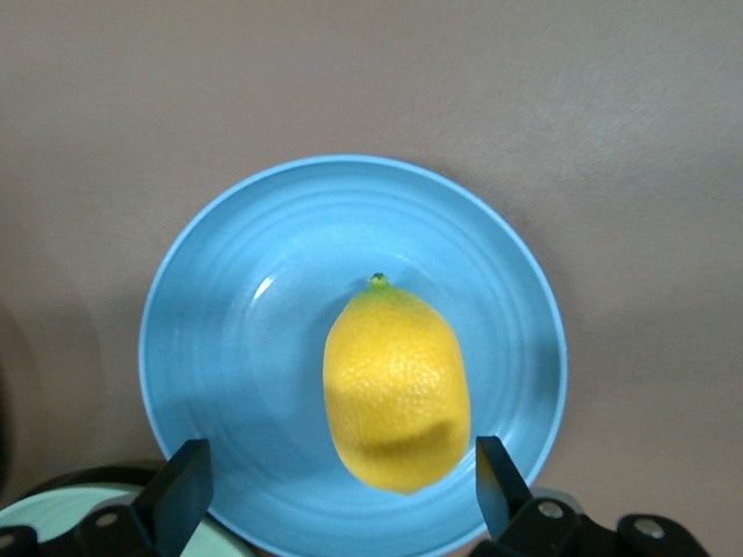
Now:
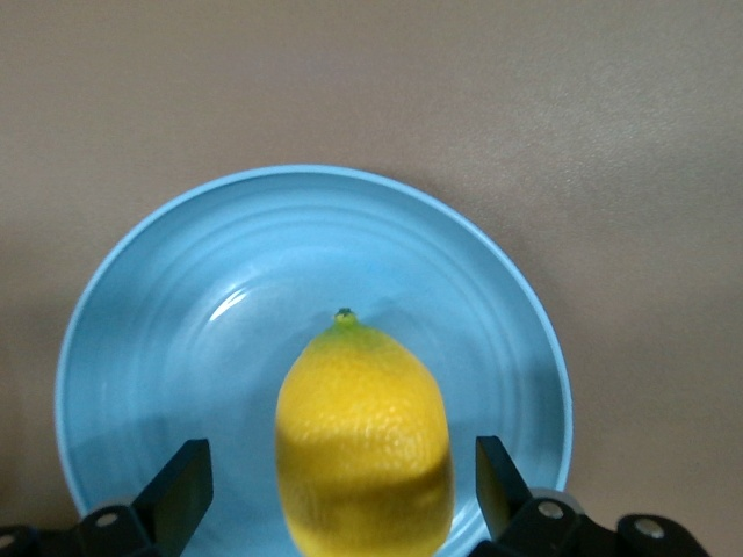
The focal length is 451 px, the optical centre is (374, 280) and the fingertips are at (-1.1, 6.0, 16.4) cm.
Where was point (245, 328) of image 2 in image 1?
[291, 294]
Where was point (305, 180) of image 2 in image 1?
[341, 168]
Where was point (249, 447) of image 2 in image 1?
[295, 395]
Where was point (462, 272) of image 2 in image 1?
[475, 244]
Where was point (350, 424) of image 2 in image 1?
[388, 359]
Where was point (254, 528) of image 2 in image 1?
[299, 465]
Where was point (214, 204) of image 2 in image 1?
[266, 190]
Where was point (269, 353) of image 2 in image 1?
[312, 314]
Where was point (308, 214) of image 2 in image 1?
[344, 196]
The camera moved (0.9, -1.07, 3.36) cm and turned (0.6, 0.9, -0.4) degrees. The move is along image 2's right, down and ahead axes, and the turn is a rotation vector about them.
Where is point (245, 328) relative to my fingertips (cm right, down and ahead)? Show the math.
Match in image 1: (291, 294)
Lens distortion: small
Without the rotation = (291, 294) rotated by (-0.6, -0.9, 0.4) degrees = (284, 298)
Disparity in x = 284 - 245 = 39 px
Pixels from centre = 284 - 374 = -90 px
Depth = (focal length * move right - pixels from centre * move ahead) / disparity = (451 * 0.9 - (-90) * 3.36) / 39 = (405.9 - (-302.4)) / 39 = 708.3 / 39 = 18.2 cm
Right of the camera = (x - centre x) * depth / focal length = (245 - 374) * 18.2 / 451 = -5.2 cm
Down from the camera = (y - centre y) * depth / focal length = (328 - 280) * 18.2 / 451 = 1.9 cm
From the fingertips = (right, down, depth) - fingertips = (-5.2, 1.9, 18.2) - (-1.1, 6.0, 16.4) = (-4.1, -4.1, 1.8) cm
Between the fingers? no
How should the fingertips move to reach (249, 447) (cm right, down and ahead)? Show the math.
Match in image 1: (295, 395)
Lens distortion: small
Without the rotation = (295, 395) rotated by (-0.6, -0.9, 0.4) degrees = (287, 400)
Disparity in y = 400 - 447 = -47 px
Pixels from centre = 400 - 280 = 120 px
Depth = (focal length * move down - pixels from centre * move ahead) / disparity = (451 * (-1.07) - 120 * 3.36) / (-47) = (-482.57 - 403.2) / (-47) = -885.77 / (-47) = 18.8 cm
Right of the camera = (x - centre x) * depth / focal length = (249 - 374) * 18.8 / 451 = -5.2 cm
Down from the camera = (y - centre y) * depth / focal length = (447 - 280) * 18.8 / 451 = 7.0 cm
From the fingertips = (right, down, depth) - fingertips = (-5.2, 7.0, 18.8) - (-1.1, 6.0, 16.4) = (-4.1, 1.0, 2.4) cm
Between the fingers? no
